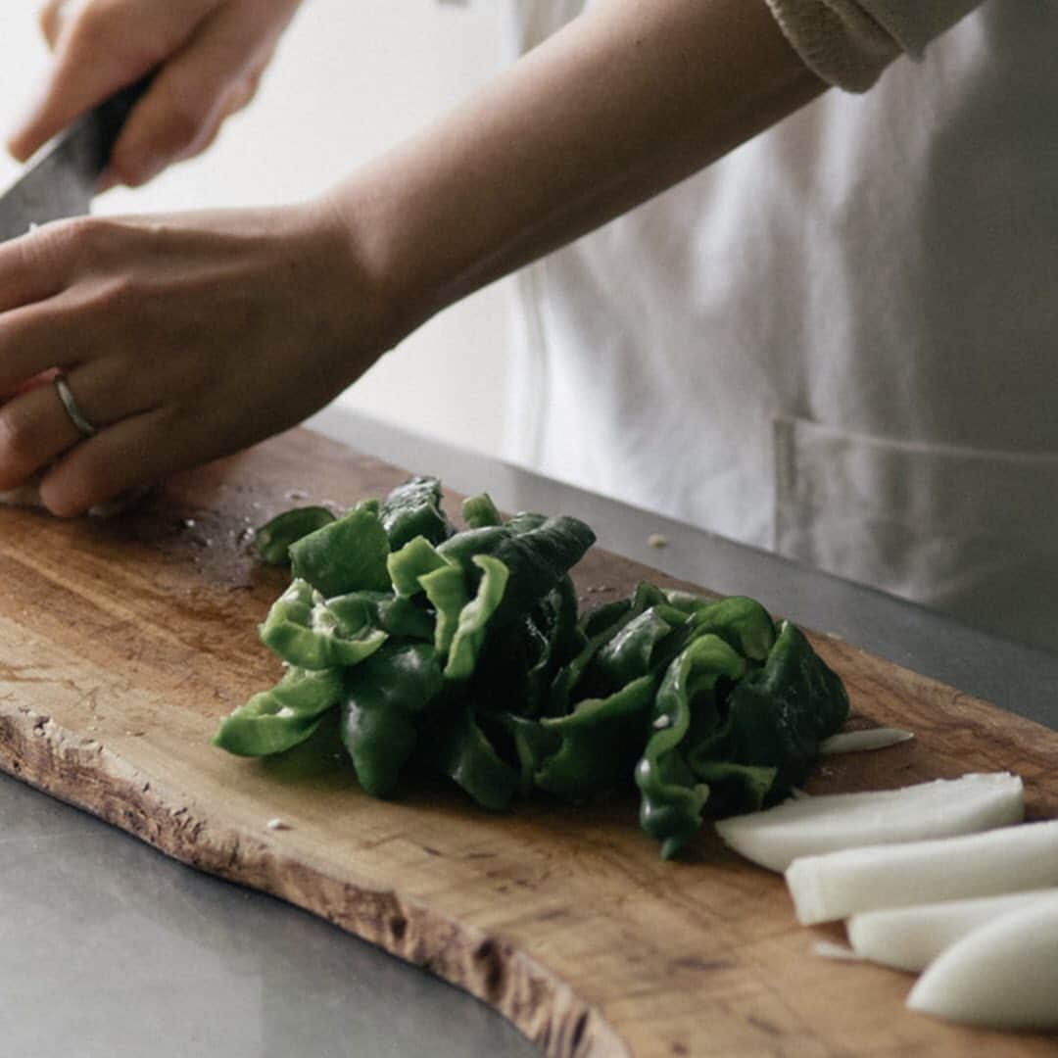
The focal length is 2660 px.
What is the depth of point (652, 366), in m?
0.91
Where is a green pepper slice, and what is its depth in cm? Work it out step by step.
Pixel: (316, 631)
Opposite edges: (267, 616), (375, 649)
Span in pixels = √((375 - 267)² + (649 - 616)²) = 113 px
True span ≈ 2.7 cm
Depth = focal length × true span / span in pixels = 2660 × 2.7 / 113 = 63.6 cm
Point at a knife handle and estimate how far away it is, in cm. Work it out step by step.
Pixel: (115, 117)
Opposite edges: (95, 160), (156, 68)
Span in pixels = √((156 - 95)² + (160 - 68)²) = 110 px
True span ≈ 3.8 cm
Depth = focal length × true span / span in pixels = 2660 × 3.8 / 110 = 91.9 cm
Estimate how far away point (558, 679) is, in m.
0.65
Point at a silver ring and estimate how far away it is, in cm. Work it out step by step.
Pixel: (73, 408)
Opposite edges: (55, 375), (90, 436)
Span in pixels = √((90 - 55)² + (436 - 375)²) = 70 px
True span ≈ 2.0 cm
Depth = focal length × true span / span in pixels = 2660 × 2.0 / 70 = 76.0 cm
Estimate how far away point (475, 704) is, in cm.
64.4
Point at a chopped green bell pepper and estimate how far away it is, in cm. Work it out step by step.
Pixel: (288, 532)
Opposite edges: (257, 553), (326, 507)
Span in pixels = √((326 - 257)² + (553 - 507)²) = 83 px
True span ≈ 2.4 cm
Depth = focal length × true span / span in pixels = 2660 × 2.4 / 83 = 76.9 cm
